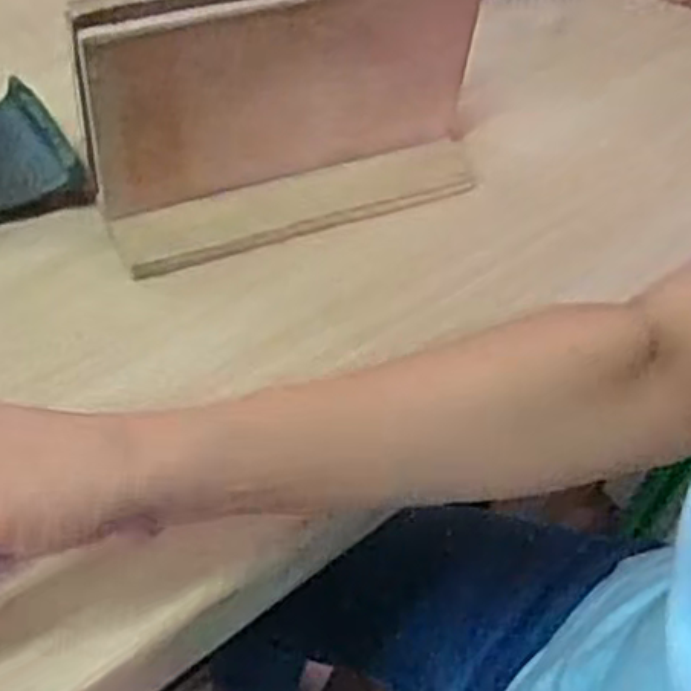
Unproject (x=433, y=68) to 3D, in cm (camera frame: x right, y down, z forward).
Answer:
(4.4, -14.1, 52.8)

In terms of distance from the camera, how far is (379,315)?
1.621 ft

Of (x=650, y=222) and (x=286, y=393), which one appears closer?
(x=286, y=393)

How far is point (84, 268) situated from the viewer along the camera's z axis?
49.2 centimetres

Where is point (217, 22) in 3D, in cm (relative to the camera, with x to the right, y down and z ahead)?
(-5.7, -14.1, 45.1)

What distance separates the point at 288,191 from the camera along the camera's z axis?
52.8cm

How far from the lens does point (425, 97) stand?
541mm

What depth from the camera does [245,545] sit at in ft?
1.321

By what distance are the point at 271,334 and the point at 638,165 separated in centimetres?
25.4

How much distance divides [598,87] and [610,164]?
2.84 inches

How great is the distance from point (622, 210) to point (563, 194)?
34mm

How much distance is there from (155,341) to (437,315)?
0.141 metres

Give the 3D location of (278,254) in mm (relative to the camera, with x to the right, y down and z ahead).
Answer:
(-34, -45, 508)

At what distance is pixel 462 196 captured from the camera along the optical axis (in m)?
0.557

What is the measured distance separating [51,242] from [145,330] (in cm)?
7.5

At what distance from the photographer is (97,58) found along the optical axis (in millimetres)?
434

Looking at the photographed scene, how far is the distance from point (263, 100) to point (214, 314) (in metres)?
0.105

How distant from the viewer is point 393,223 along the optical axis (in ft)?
1.760

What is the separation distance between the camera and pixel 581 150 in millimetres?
596
